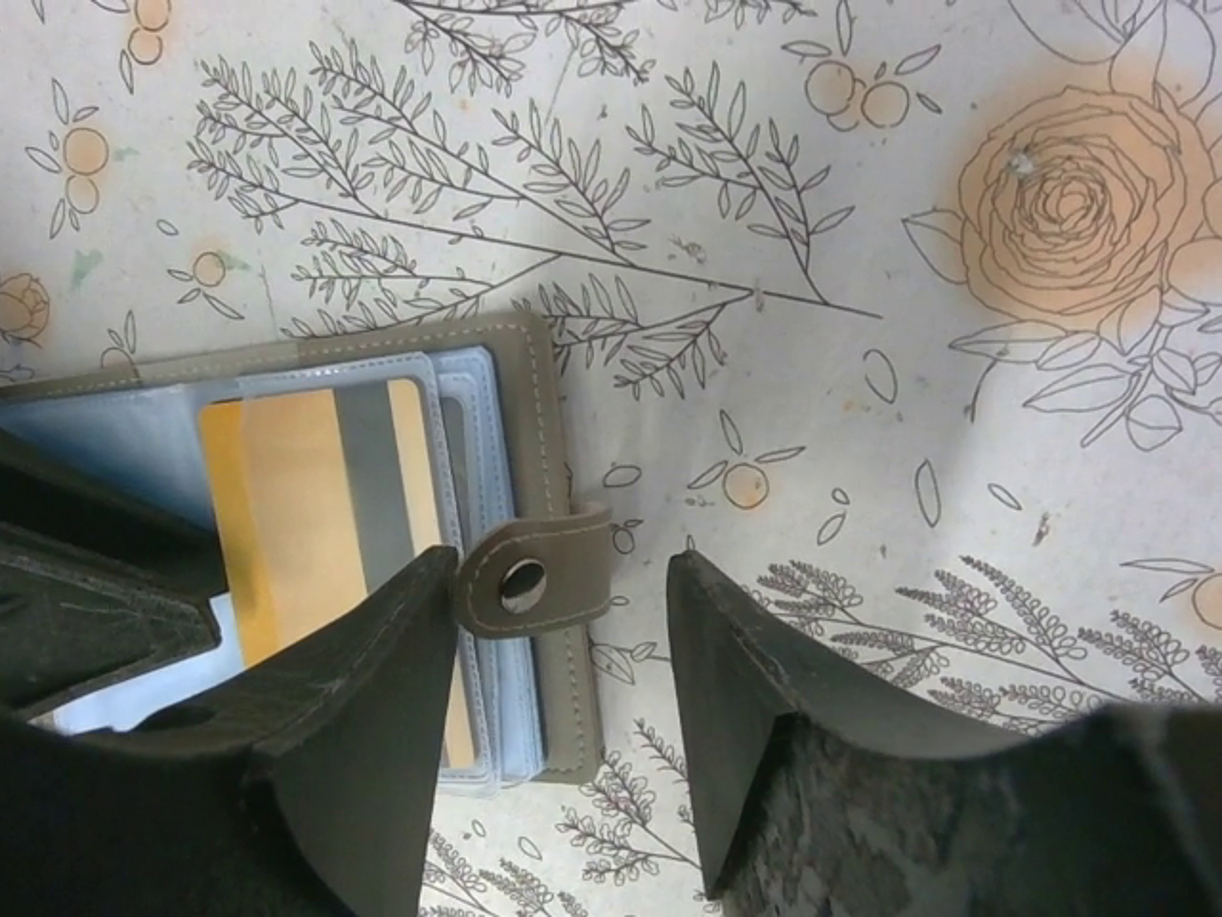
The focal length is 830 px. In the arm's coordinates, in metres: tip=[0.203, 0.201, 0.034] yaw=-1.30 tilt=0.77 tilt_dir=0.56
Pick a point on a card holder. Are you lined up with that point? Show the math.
Card holder: at (531, 577)
Where the gripper would land, going straight down: (563, 566)
Gap right in the image: about -0.006 m
Gap up in the image: about -0.003 m
Image right, in the arm's axes = (cos(yaw), sin(yaw)) = (cos(-1.30), sin(-1.30)) = (0.267, -0.964)
Image up, in the arm's axes = (-sin(yaw), cos(yaw)) = (0.964, 0.267)
Move = gap right * image right + gap up * image up = -0.006 * (0.267, -0.964) + (-0.003) * (0.964, 0.267) = (-0.004, 0.005) m
Goal = tip + move = (0.203, 0.201) + (-0.004, 0.005) = (0.199, 0.206) m
Length of the move = sqrt((-0.004)^2 + 0.005^2) = 0.006 m
Lined up (within 0.02 m)? 0.006 < 0.02, so yes
